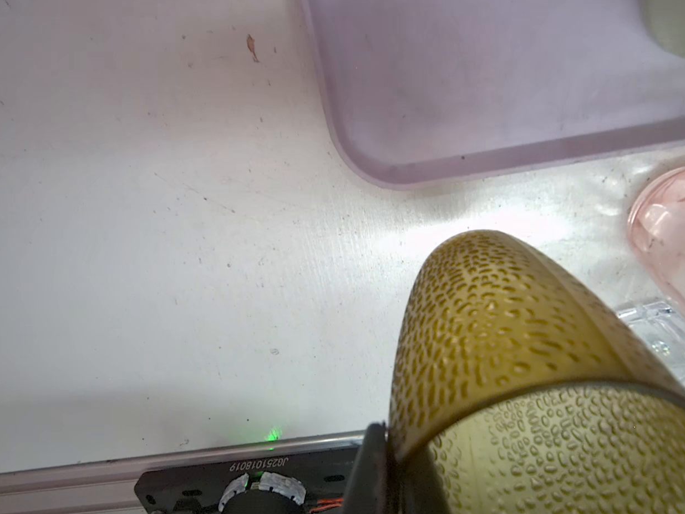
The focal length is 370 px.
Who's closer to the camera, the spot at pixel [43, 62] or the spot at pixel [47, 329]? The spot at pixel [43, 62].
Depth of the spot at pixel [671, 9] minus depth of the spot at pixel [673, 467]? About 42 millimetres.
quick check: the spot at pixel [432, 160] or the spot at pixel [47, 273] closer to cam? The spot at pixel [432, 160].
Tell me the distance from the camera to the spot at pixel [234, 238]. About 220 millimetres.
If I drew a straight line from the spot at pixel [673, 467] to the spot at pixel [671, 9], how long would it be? About 151 millimetres.
